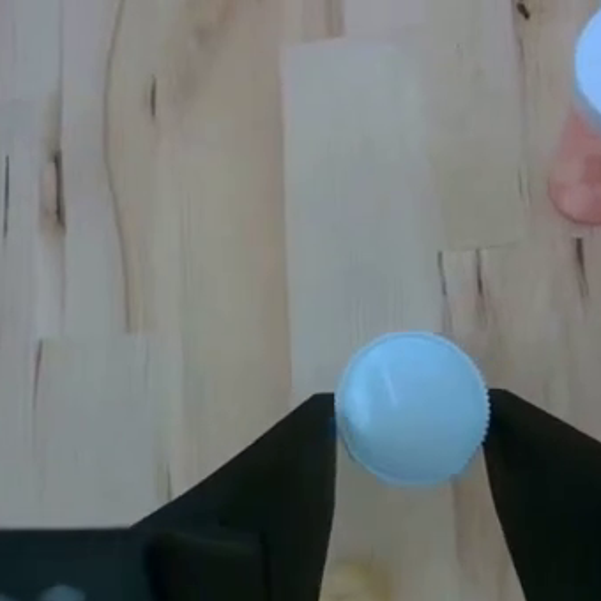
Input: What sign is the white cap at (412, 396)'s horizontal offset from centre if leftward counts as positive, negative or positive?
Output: Negative.
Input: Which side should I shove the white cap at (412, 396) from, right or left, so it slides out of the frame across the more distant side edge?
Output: Right.
